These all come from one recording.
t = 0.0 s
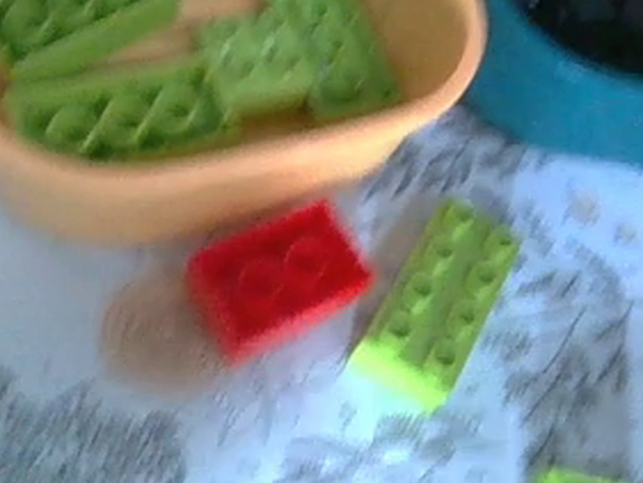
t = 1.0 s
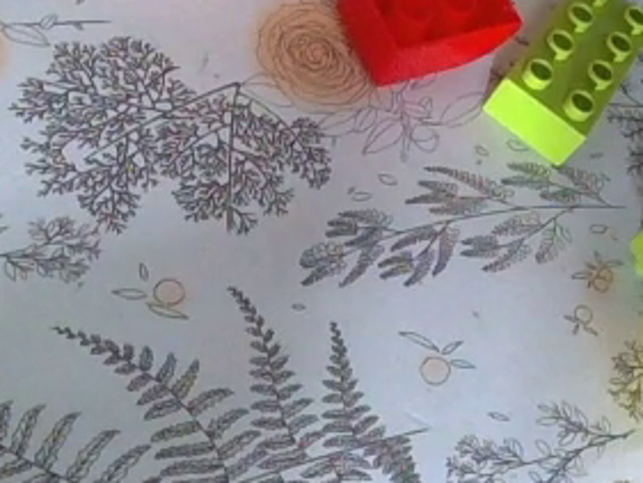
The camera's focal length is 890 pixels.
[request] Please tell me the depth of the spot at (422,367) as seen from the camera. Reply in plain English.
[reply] The depth at the spot at (422,367) is 9.6 inches.
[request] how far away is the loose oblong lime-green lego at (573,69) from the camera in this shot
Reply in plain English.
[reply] The distance from the camera to the loose oblong lime-green lego at (573,69) is 10.8 inches.
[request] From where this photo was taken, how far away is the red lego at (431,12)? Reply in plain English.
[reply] The camera sees the red lego at (431,12) at a depth of 10.5 inches.
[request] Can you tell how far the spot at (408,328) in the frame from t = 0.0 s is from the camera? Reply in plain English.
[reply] The estimated depth of the spot at (408,328) in the frame from t = 0.0 s from the camera is 10.8 inches.
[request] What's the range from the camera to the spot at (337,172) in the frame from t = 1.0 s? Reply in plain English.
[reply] By my estimate, the spot at (337,172) in the frame from t = 1.0 s is 10.3 inches from the camera.
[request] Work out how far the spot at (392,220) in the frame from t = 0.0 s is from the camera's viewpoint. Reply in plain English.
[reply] Seen from the camera, the spot at (392,220) in the frame from t = 0.0 s lies at a depth of 12.4 inches.
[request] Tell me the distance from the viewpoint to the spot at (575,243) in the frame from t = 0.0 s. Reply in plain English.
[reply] Looking through the camera, the spot at (575,243) in the frame from t = 0.0 s is about 12.9 inches away.
